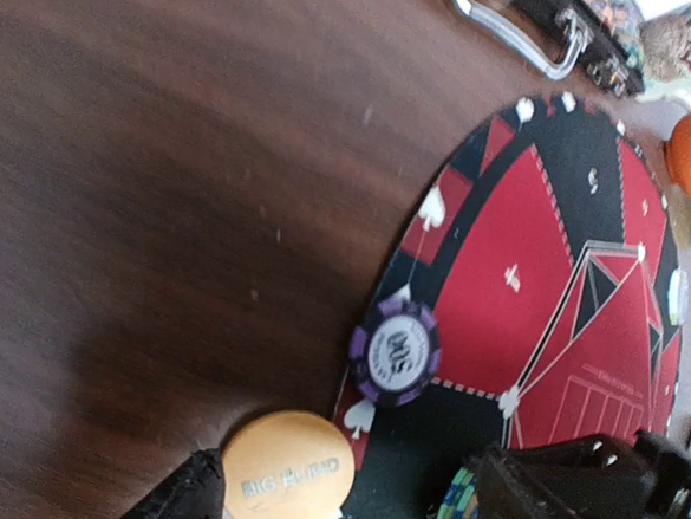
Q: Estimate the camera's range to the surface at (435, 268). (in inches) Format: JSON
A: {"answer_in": 6.0}
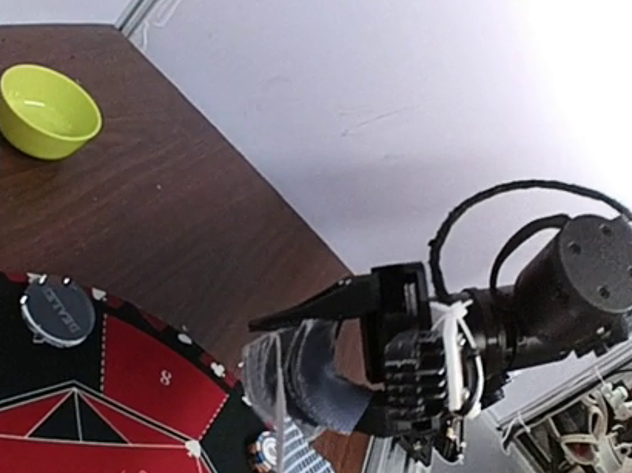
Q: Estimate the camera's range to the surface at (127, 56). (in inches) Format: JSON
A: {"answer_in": 29.5}
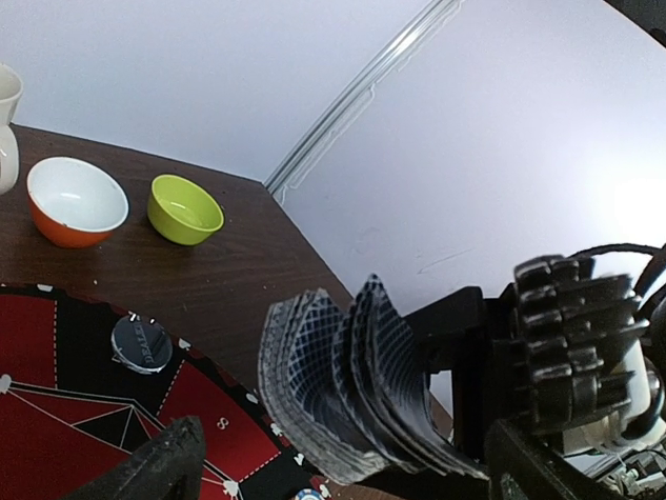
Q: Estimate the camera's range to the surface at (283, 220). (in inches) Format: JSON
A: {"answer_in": 30.8}
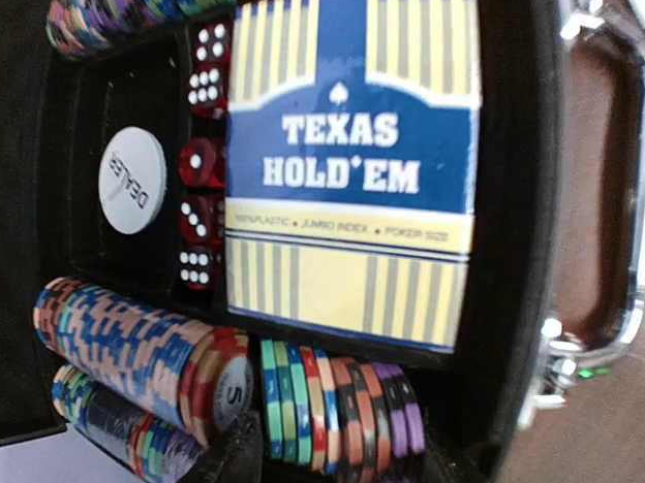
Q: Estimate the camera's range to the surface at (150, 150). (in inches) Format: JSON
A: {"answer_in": 5.1}
